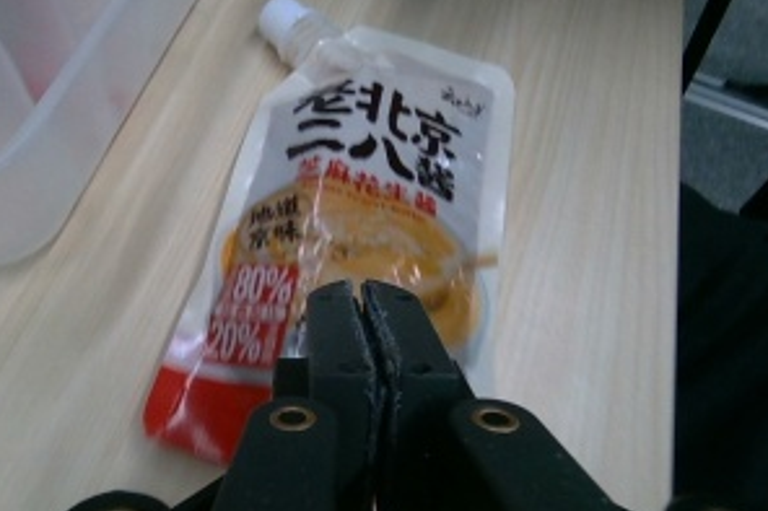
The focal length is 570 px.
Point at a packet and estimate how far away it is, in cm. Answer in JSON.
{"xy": [367, 185], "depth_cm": 16.8}
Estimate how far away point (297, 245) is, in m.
0.157
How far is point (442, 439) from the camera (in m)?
0.074
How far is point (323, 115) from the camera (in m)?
0.181
